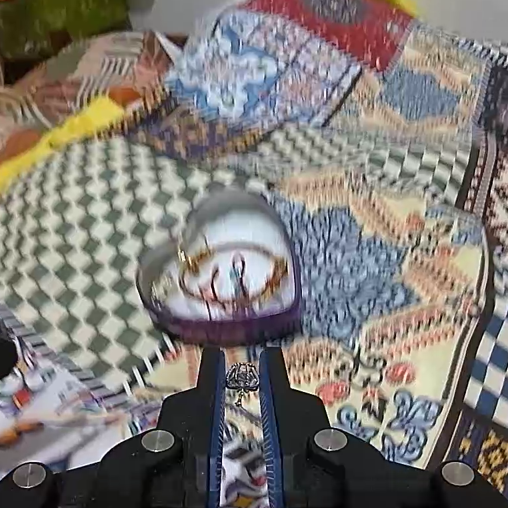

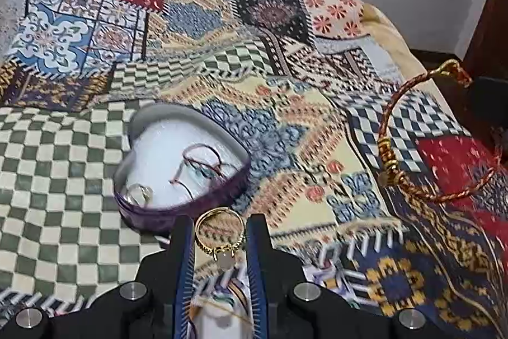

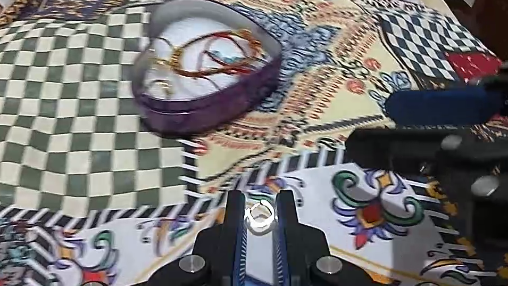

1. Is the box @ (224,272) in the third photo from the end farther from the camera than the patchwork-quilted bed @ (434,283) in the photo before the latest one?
yes
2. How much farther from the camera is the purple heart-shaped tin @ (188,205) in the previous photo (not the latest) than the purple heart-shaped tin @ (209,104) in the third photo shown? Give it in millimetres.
33
